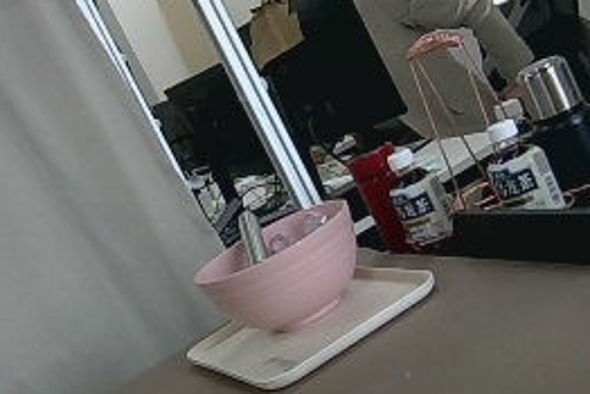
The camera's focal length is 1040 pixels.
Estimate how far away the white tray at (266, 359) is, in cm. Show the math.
Physical size: about 26.1 cm
Opposite edges: (221, 370), (434, 279)
Size in the image = sqrt((434 - 221)^2 + (370 - 279)^2) = 232 px
Distance from the camera = focal length * physical size / size in the image = 1040 * 26.1 / 232 = 117.0 cm
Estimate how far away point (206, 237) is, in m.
1.967
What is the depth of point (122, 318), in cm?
190.8
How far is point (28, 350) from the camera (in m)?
1.849
